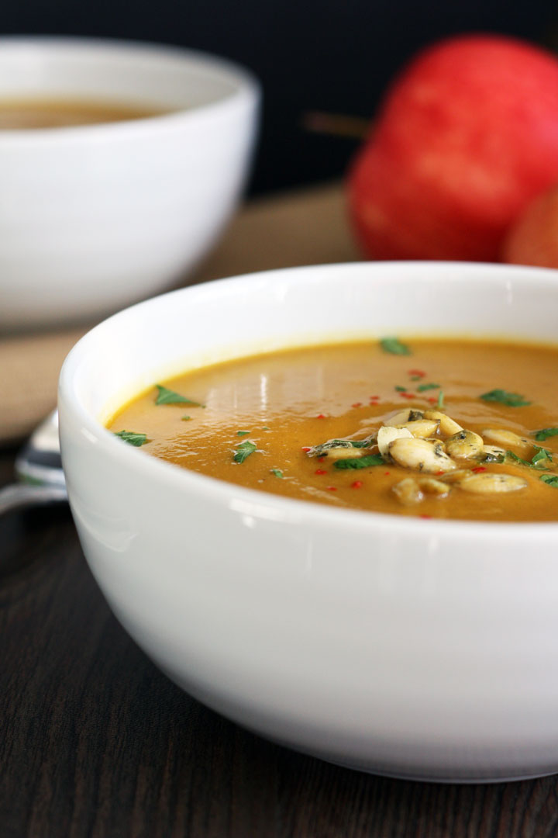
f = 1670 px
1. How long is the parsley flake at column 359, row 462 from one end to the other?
12 mm
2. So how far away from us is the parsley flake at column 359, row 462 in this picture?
402 mm
